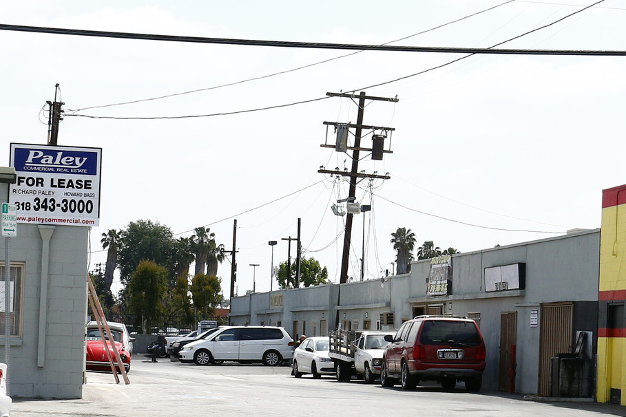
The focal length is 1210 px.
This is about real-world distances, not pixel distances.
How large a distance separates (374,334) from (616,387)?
12304 millimetres

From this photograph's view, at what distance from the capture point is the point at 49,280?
2210cm

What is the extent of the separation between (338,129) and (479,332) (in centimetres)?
1872

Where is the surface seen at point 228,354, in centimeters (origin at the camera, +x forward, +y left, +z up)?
(5089, 351, -613)

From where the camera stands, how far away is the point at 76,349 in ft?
72.1

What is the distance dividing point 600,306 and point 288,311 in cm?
3696

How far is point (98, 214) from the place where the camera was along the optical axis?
21956 millimetres

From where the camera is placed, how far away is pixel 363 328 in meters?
50.2

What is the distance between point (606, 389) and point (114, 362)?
11.5 metres

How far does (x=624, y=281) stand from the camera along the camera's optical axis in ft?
86.1

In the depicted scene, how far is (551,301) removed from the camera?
3009 centimetres

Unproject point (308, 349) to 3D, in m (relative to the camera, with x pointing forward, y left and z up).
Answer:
(42.25, 0.17, -4.91)

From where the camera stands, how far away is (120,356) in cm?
3406

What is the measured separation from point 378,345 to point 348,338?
2286 mm

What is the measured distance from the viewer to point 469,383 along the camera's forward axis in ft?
104

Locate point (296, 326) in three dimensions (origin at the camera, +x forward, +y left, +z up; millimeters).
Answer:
(61927, 842, -6031)

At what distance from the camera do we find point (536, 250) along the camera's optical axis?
104 ft

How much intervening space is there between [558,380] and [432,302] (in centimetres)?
1268
